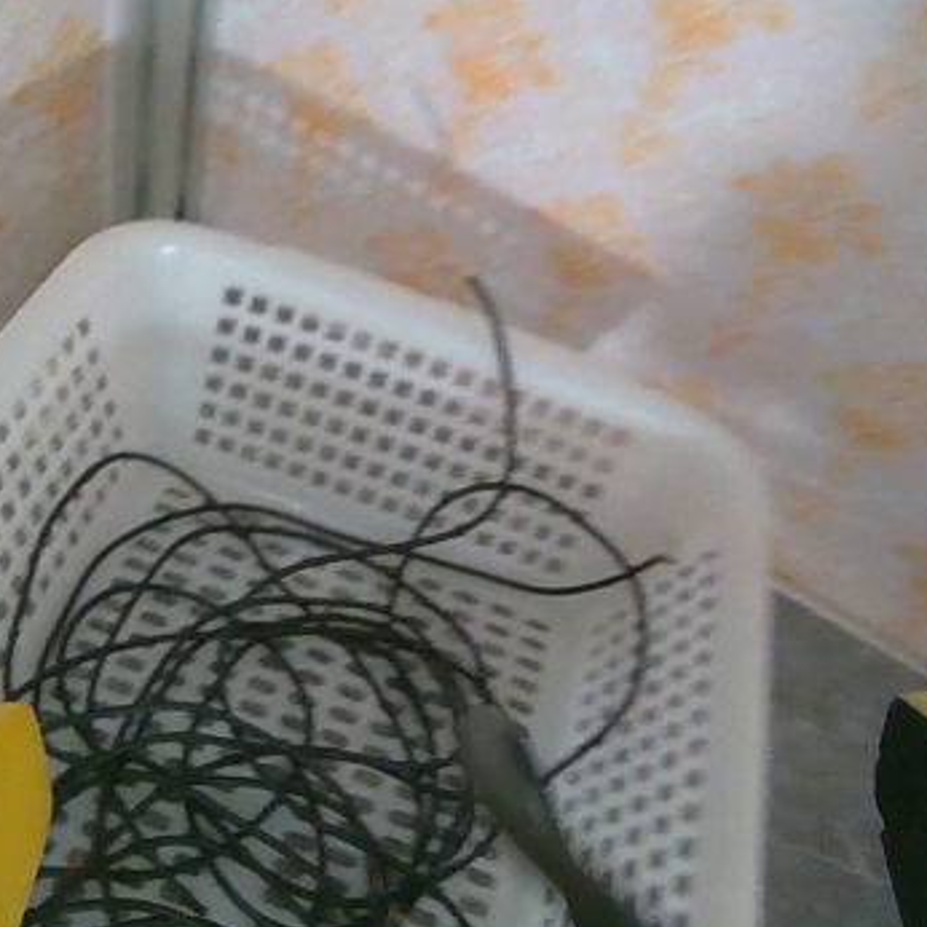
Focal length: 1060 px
Within the camera frame, is the white basket @ x=400, y=320 situated up or down from the black coil @ x=239, y=711?
Up.
Across the image, toward the white basket @ x=400, y=320, which way does the black coil @ x=239, y=711 need to go? Left or right?
Right.
